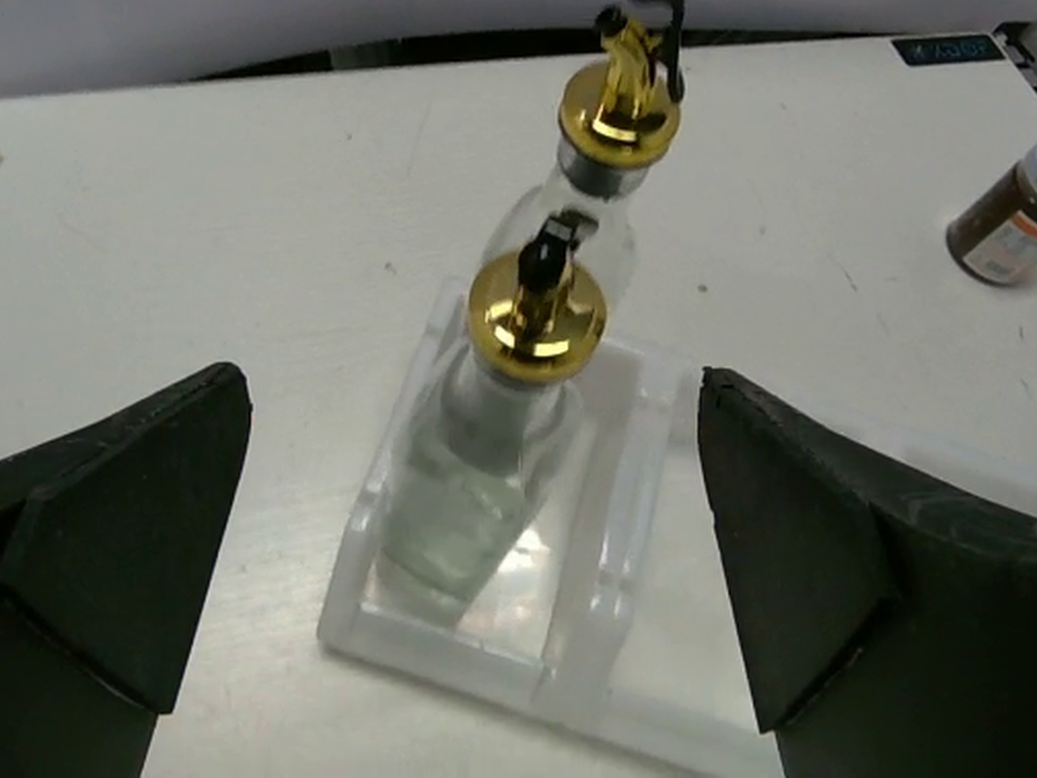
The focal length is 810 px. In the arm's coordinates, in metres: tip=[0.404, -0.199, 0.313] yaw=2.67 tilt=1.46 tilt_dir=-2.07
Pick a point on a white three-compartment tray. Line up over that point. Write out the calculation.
White three-compartment tray: at (599, 632)
Where the gripper would land: (384, 637)
Offset right in the picture ≈ 0.091 m
Offset up in the picture ≈ -0.001 m
Picture right, in the arm's axes = (cos(yaw), sin(yaw)) = (cos(2.67), sin(2.67)) = (-0.891, 0.454)
Picture up, in the arm's axes = (-sin(yaw), cos(yaw)) = (-0.454, -0.891)
Move = offset right * picture right + offset up * picture up = 0.091 * (-0.891, 0.454) + (-0.001) * (-0.454, -0.891) = (-0.081, 0.042) m
New position = tip + move = (0.404, -0.199) + (-0.081, 0.042) = (0.323, -0.157) m
Distance to move = sqrt((-0.081)^2 + 0.042^2) = 0.091 m
Lined up before moving (within 0.02 m)? 0.091 >= 0.02, so no
